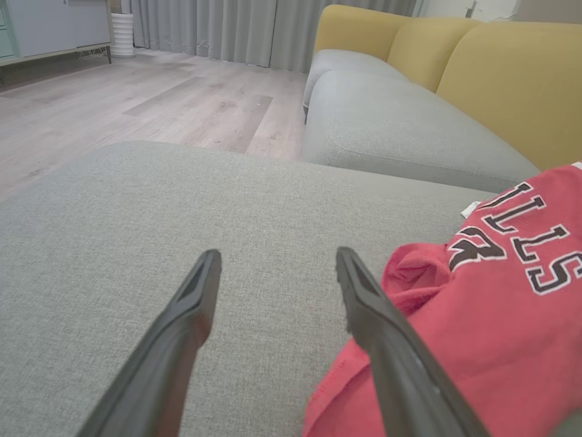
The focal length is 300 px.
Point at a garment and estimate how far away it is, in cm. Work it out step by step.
Pixel: (519, 303)
Opposite edges: (486, 202), (580, 406)
Size in pixels = √((580 − 486)² + (406 − 202)²) = 225 px
Physical size ≈ 17.0 cm
Distance = focal length × physical size / size in pixels = 300 × 17.0 / 225 = 22.7 cm
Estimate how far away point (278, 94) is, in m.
2.438
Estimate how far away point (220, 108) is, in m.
1.915
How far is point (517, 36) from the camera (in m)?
0.969
